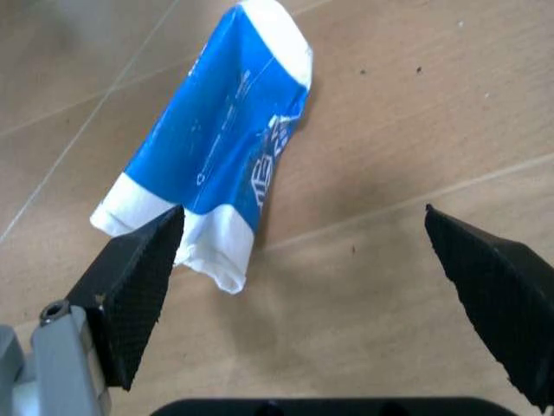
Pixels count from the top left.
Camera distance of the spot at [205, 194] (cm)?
14.4 cm, roughly.
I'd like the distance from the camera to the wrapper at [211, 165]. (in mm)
That's 145 mm.
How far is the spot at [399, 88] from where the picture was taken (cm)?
Around 17.2 cm.
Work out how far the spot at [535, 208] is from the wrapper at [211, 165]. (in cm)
I get 16.2 cm.
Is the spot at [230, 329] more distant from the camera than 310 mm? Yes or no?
No.
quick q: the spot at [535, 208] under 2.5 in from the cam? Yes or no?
No.
